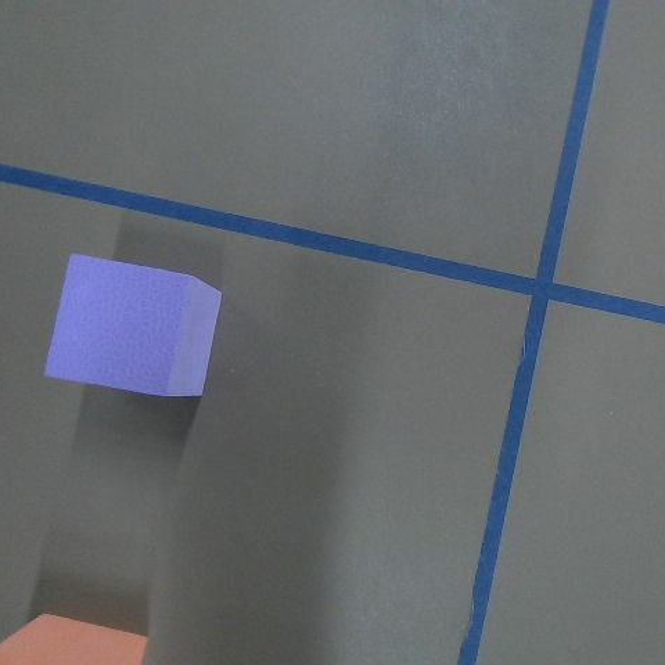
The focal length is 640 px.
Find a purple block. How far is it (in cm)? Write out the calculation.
Location: (133, 324)
Opposite edges: (59, 314), (210, 342)
Size in the image = sqrt((210 - 59)**2 + (342 - 314)**2) = 154 px
Actual size ~ 7.8 cm
Distance = focal length * actual size / size in the image = 640 * 7.8 / 154 = 32.4 cm
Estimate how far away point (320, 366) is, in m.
0.372
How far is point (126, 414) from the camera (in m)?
0.368
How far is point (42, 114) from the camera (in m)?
0.378
